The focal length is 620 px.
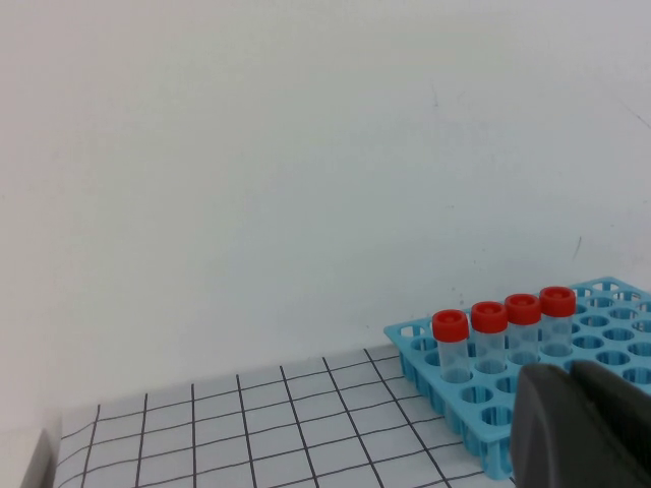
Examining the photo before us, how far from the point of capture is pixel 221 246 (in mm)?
614

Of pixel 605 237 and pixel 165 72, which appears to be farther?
pixel 605 237

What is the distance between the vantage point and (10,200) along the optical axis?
560 millimetres

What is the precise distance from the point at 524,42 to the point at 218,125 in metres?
0.319

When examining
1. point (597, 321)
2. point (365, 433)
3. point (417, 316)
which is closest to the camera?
point (365, 433)

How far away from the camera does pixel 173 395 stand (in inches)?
24.65

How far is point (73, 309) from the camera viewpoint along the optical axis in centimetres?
59.7

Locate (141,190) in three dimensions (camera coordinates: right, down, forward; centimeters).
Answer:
(-17.4, -5.6, 58.3)

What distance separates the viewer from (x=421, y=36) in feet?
1.984

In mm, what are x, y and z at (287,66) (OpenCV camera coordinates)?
(-38, -173, 584)

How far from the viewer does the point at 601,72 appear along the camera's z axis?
25.88 inches

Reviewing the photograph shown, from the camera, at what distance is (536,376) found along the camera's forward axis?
0.107 m

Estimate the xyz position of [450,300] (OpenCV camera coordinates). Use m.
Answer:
(0.136, 0.056, 0.687)

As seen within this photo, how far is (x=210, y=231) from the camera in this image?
1.992 feet

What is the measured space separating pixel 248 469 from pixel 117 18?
0.398 meters

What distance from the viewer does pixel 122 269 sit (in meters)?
0.598

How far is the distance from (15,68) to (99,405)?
1.069ft

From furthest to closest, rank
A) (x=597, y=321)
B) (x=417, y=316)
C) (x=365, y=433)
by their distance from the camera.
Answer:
(x=417, y=316) → (x=597, y=321) → (x=365, y=433)

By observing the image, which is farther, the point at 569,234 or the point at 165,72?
the point at 569,234

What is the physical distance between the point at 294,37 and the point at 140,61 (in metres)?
0.141

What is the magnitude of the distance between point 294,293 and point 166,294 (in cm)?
12.8

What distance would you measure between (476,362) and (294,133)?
273 mm

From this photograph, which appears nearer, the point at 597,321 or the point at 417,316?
the point at 597,321
